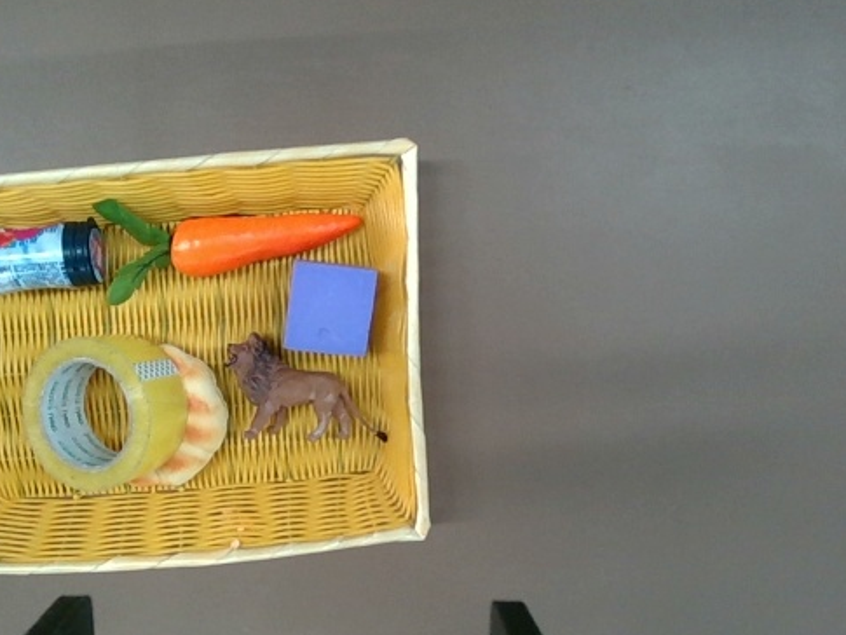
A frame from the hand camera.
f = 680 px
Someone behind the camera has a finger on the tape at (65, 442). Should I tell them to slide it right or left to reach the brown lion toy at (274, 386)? right
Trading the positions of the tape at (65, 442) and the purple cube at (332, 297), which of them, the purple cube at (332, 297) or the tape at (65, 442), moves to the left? the purple cube
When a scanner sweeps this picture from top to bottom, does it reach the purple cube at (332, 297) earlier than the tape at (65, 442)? yes
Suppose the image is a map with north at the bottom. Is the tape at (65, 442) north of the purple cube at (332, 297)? yes
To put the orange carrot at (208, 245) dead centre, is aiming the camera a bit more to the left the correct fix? yes
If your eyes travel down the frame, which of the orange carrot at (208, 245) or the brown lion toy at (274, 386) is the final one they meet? the brown lion toy
